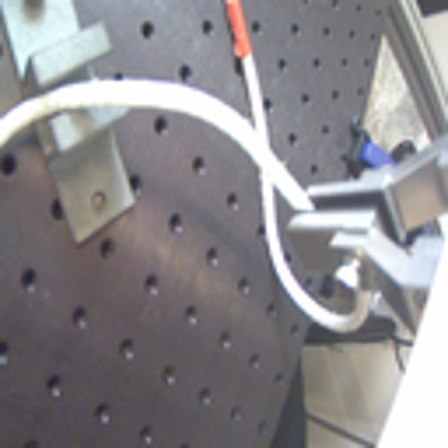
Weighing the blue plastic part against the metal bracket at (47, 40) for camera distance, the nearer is the metal bracket.
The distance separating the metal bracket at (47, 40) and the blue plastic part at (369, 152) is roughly 209 millimetres.
